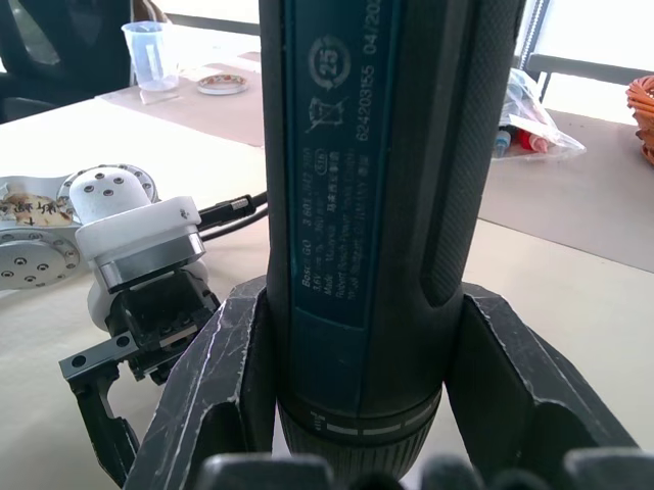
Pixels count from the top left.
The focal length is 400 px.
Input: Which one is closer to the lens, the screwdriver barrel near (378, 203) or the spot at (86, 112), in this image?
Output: The screwdriver barrel near (378, 203)
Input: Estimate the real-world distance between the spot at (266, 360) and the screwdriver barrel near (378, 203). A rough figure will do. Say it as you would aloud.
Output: Four centimetres
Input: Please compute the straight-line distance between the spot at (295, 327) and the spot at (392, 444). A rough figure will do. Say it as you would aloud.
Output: Three centimetres
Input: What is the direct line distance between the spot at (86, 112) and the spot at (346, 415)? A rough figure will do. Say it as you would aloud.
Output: Sixty-eight centimetres
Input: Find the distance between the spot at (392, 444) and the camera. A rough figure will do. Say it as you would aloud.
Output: Eight centimetres
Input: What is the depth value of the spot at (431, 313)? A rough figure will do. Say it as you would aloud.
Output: Seven centimetres
